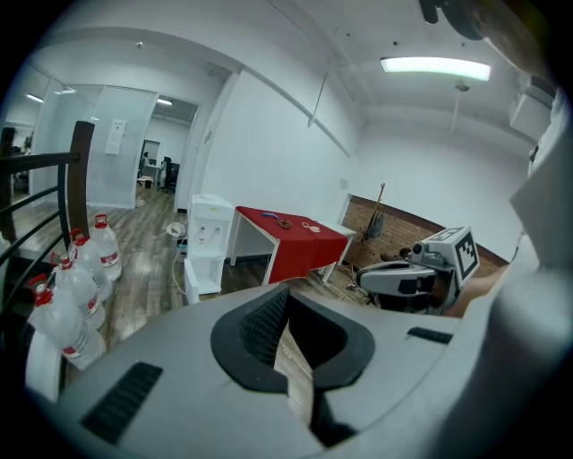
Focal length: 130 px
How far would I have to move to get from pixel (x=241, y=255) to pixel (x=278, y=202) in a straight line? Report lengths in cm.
They're about 85.8 cm apart.

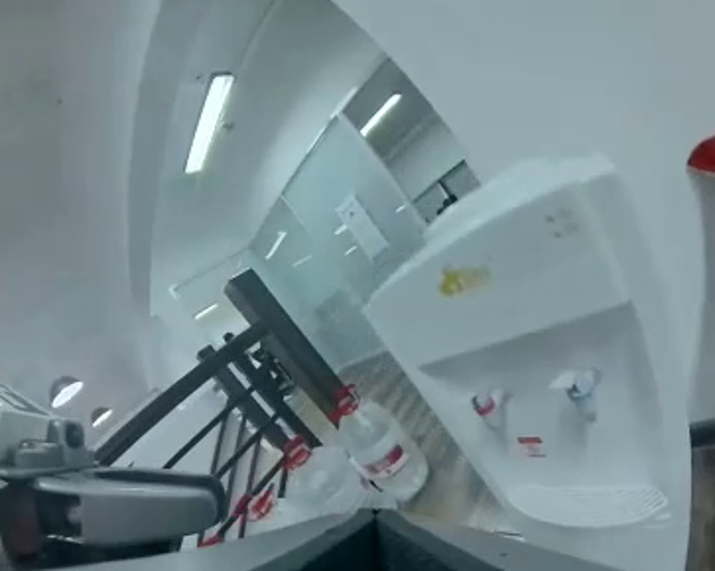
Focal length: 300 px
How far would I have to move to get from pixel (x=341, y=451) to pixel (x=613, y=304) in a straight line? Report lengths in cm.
They're about 112.7 cm apart.

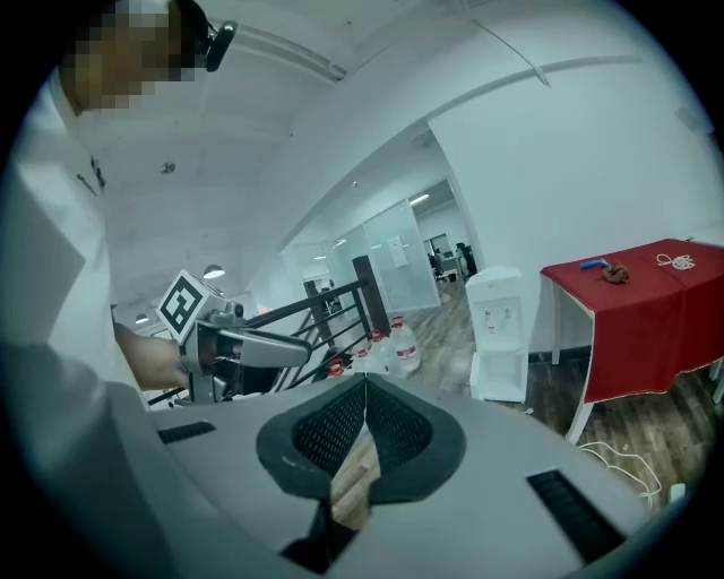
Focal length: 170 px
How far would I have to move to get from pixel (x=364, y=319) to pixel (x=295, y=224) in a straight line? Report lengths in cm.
They're about 183.6 cm apart.

